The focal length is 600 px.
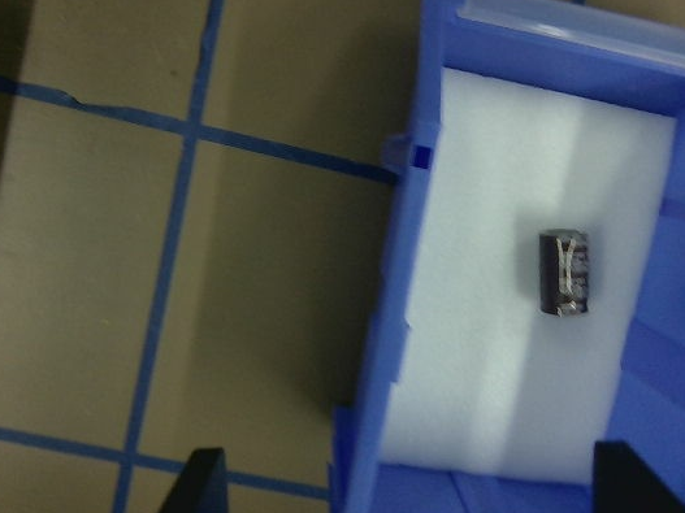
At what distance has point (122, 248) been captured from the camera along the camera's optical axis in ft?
1.381

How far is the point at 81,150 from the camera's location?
40.7 centimetres

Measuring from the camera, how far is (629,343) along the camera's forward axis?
1.417ft

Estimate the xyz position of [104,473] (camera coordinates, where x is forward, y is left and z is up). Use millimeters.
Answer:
(452, 174, -159)

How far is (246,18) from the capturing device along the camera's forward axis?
1.291 ft

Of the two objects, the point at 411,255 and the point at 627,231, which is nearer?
the point at 411,255

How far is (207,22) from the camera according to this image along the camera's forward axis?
1.291ft

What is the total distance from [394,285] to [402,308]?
0.50 inches

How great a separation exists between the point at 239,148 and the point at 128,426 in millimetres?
217

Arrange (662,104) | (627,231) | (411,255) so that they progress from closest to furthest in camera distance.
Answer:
(411,255) < (662,104) < (627,231)

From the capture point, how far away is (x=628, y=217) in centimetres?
42.2

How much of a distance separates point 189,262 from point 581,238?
0.272 metres

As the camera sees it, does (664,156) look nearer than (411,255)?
No

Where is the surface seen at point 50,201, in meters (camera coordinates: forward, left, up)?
(0.413, 0.198, 0.037)

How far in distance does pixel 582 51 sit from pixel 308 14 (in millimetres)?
176

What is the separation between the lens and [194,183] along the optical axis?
414mm

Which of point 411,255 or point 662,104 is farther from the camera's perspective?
point 662,104

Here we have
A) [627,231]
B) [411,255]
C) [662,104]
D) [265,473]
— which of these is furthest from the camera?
[265,473]

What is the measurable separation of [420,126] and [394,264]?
6.9 cm

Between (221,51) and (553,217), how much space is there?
0.838ft

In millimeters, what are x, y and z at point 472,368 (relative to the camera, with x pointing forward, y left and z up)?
(439, -95, -81)

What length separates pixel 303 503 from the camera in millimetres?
461

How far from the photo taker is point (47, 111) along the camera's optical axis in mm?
401
